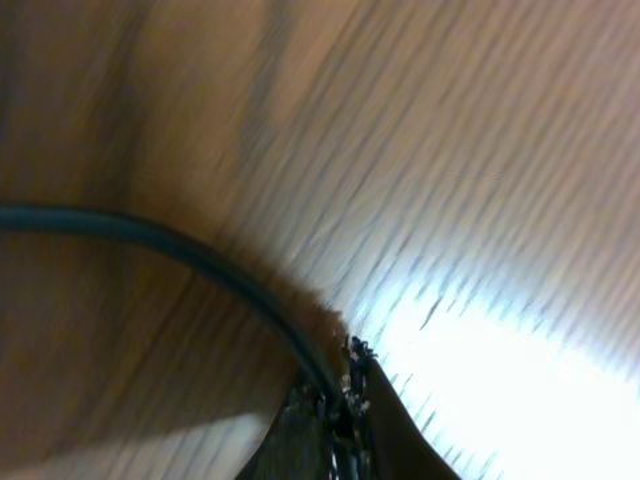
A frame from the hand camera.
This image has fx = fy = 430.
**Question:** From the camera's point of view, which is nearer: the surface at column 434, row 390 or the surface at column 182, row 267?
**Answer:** surface at column 182, row 267

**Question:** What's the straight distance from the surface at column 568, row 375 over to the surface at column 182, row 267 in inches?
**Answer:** 4.2

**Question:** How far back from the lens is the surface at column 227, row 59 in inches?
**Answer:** 3.2

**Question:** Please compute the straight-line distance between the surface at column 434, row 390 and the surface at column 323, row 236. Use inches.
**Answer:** 2.0

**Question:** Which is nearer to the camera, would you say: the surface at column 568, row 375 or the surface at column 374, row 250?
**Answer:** surface at column 374, row 250

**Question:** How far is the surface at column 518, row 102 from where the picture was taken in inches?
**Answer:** 3.8

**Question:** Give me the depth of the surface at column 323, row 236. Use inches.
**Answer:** 3.6

